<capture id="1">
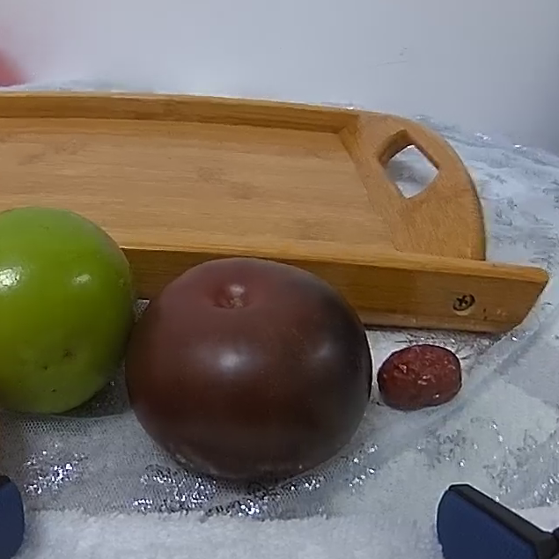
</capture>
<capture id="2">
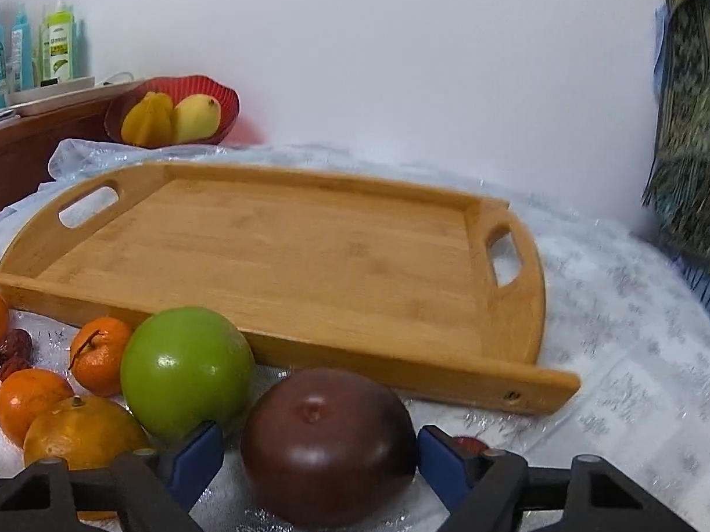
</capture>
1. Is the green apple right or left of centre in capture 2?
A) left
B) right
A)
